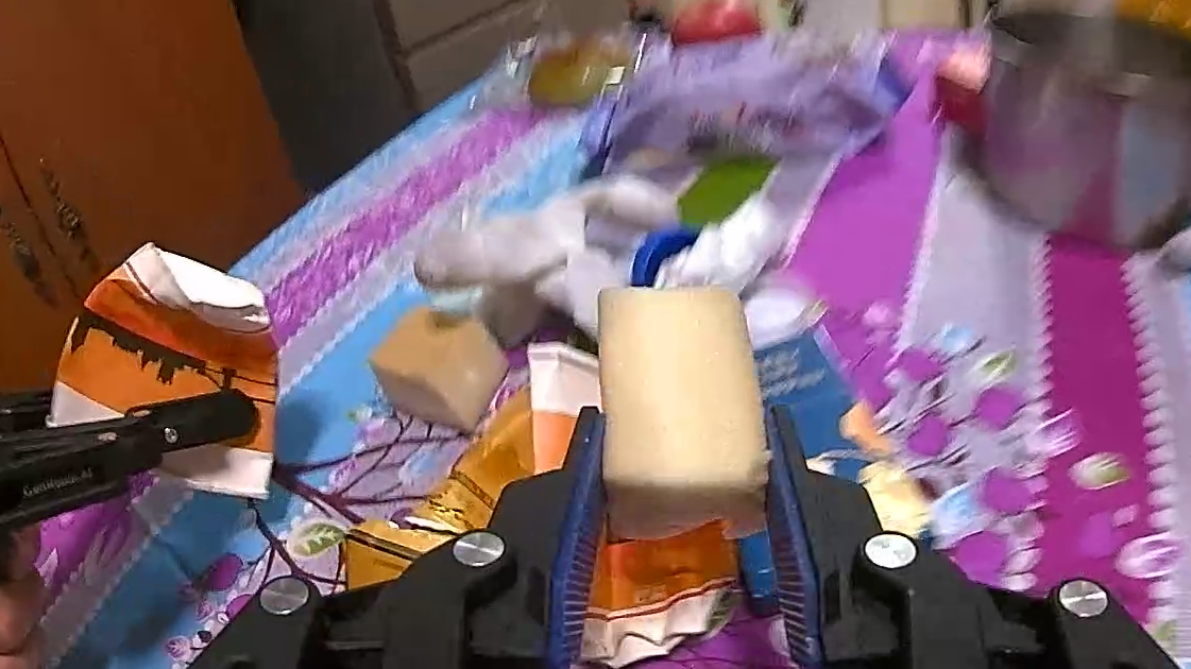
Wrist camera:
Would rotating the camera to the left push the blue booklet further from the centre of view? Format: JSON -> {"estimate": "yes"}
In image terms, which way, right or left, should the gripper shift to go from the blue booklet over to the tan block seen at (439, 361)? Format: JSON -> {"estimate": "left"}
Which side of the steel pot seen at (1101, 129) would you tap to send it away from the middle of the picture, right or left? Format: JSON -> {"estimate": "left"}
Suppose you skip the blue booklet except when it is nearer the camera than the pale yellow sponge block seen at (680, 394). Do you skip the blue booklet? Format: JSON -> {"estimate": "yes"}
